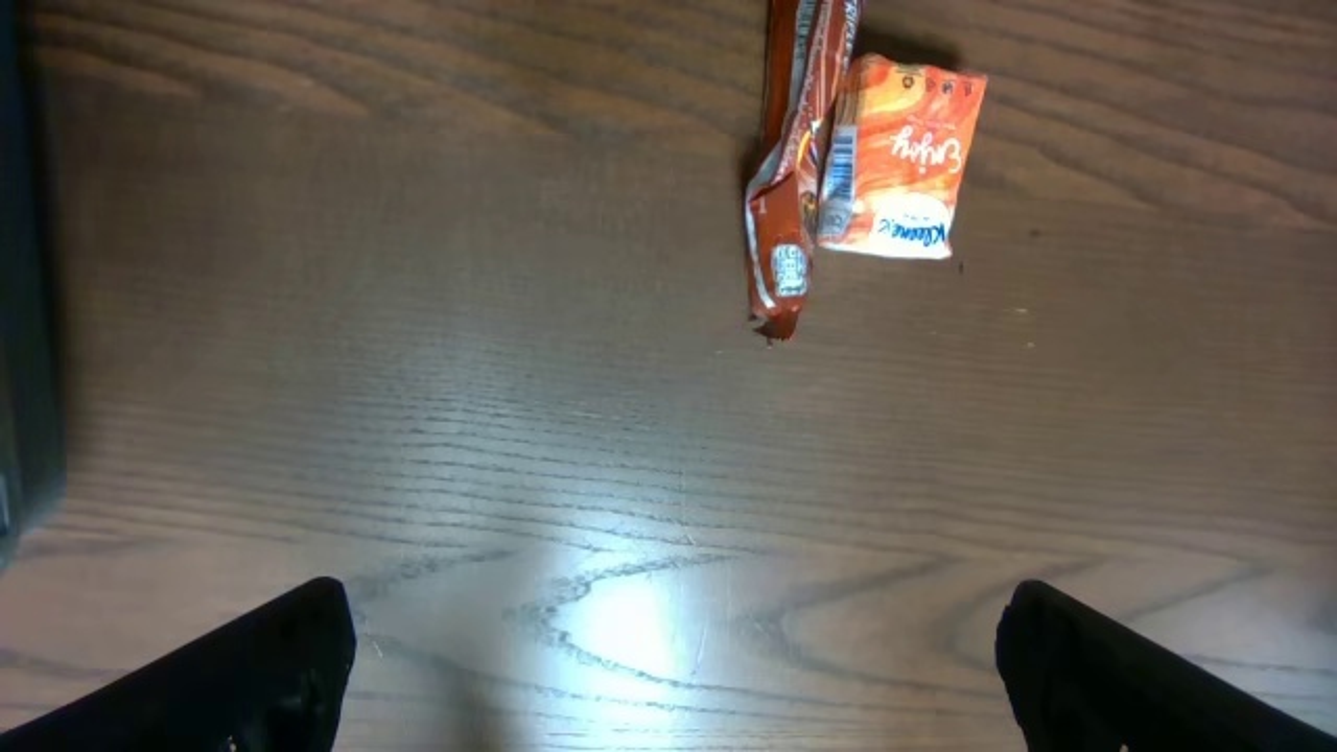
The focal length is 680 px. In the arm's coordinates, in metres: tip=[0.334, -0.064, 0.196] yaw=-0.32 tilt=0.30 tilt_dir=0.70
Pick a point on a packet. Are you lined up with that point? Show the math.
Packet: pixel (907, 113)
Where the gripper would land: (595, 360)
Error right in the picture ≈ 0.117 m
Error up in the picture ≈ 0.101 m
Picture right, in the arm's axes = (cos(yaw), sin(yaw)) = (cos(-0.32), sin(-0.32)) = (0.949, -0.315)
Picture up, in the arm's axes = (-sin(yaw), cos(yaw)) = (0.315, 0.949)
Move = error right × picture right + error up × picture up = 0.117 × (0.949, -0.315) + 0.101 × (0.315, 0.949) = (0.143, 0.059) m
Target = tip + move = (0.334, -0.064) + (0.143, 0.059) = (0.477, -0.005) m
Distance to move = √(0.143² + 0.059²) = 0.155 m
Lined up (within 0.02 m)? 0.155 ≥ 0.02, so no
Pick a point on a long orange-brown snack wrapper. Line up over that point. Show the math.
Long orange-brown snack wrapper: pixel (796, 61)
Where the gripper would land: (595, 360)
Error right in the picture ≈ 0.074 m
Error up in the picture ≈ 0.118 m
Picture right, in the arm's axes = (cos(yaw), sin(yaw)) = (cos(-0.32), sin(-0.32)) = (0.949, -0.315)
Picture up, in the arm's axes = (-sin(yaw), cos(yaw)) = (0.315, 0.949)
Move = error right × picture right + error up × picture up = 0.074 × (0.949, -0.315) + 0.118 × (0.315, 0.949) = (0.107, 0.089) m
Target = tip + move = (0.334, -0.064) + (0.107, 0.089) = (0.441, 0.025) m
Distance to move = √(0.107² + 0.089²) = 0.139 m
Lined up before moving (within 0.02 m)? 0.139 ≥ 0.02, so no
